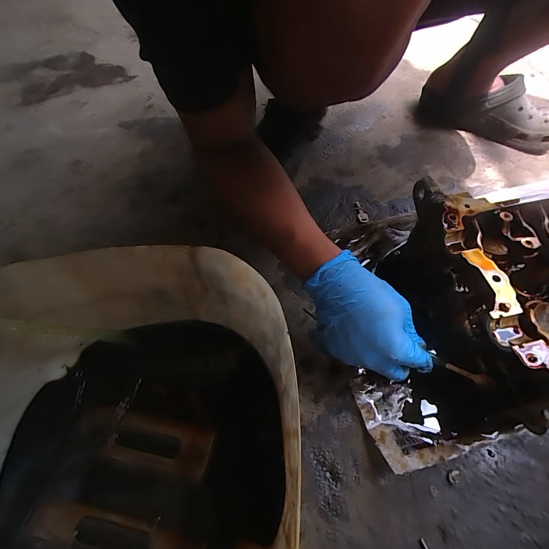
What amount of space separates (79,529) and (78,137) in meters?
0.613

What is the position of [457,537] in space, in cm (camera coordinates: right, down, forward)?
(17.3, 25.0, 27.1)

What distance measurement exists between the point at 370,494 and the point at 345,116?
64.5 centimetres

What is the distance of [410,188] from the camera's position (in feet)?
1.642

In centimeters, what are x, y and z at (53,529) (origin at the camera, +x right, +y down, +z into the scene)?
(-19.6, 22.6, 25.3)

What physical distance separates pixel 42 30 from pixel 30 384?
952 mm

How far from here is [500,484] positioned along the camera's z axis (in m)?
0.288

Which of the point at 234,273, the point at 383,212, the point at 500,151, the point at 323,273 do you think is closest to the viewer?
the point at 234,273

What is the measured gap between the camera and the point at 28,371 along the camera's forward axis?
0.977ft

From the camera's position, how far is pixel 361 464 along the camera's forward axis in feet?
0.980

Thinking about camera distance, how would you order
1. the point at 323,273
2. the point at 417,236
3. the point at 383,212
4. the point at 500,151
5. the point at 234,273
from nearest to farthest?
the point at 234,273 < the point at 323,273 < the point at 417,236 < the point at 383,212 < the point at 500,151

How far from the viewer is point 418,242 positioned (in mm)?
363

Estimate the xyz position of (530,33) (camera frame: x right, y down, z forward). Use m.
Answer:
(0.340, -0.320, 0.379)

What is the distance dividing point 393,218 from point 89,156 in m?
0.556

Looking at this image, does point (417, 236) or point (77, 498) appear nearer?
point (77, 498)

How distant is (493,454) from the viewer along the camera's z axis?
0.300 meters

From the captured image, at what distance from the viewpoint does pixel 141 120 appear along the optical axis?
0.582 m

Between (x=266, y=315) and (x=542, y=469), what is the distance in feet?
1.082

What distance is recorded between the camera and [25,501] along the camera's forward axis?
0.841 feet

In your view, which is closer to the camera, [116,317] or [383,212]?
[116,317]

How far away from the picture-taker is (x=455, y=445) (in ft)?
0.993

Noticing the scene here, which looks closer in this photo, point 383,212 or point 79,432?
point 79,432

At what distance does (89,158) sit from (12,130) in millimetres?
304
